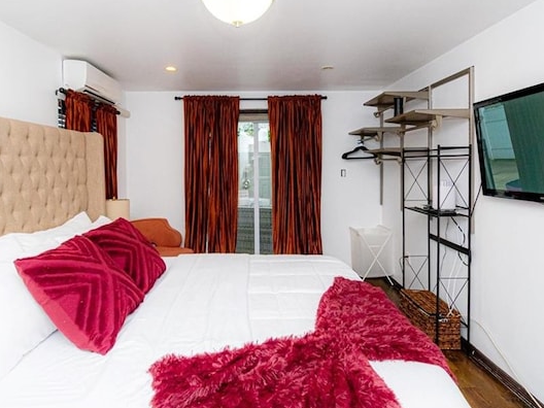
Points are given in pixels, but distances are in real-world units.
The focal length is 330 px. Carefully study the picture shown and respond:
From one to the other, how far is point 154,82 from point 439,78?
290 cm

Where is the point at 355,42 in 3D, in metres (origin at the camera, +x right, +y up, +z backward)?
(0.65, 1.24, -2.52)

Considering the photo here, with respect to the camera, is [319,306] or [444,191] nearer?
[319,306]

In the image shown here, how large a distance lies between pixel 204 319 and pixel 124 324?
370 mm

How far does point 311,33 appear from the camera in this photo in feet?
7.65

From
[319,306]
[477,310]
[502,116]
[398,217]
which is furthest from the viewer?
[398,217]

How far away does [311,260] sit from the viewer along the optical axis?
262 cm

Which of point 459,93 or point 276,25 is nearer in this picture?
point 276,25

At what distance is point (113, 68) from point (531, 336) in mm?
3861

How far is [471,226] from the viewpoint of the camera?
250cm

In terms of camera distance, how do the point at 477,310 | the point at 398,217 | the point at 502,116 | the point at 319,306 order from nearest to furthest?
the point at 319,306 → the point at 502,116 → the point at 477,310 → the point at 398,217

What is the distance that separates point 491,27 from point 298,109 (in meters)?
2.14

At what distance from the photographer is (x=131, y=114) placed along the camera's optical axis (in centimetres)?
408

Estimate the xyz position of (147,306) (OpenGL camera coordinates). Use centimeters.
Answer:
(-65, -54, -179)

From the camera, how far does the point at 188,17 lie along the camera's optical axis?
6.82 ft

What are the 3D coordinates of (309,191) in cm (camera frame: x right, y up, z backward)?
(46, 16, -404)

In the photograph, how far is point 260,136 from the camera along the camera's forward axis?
423 centimetres

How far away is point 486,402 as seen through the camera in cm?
199

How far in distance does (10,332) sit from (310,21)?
2248mm

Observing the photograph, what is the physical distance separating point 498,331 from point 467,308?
31cm

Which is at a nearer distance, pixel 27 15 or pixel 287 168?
pixel 27 15

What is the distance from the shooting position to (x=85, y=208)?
2.77 metres

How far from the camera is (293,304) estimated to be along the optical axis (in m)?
1.79
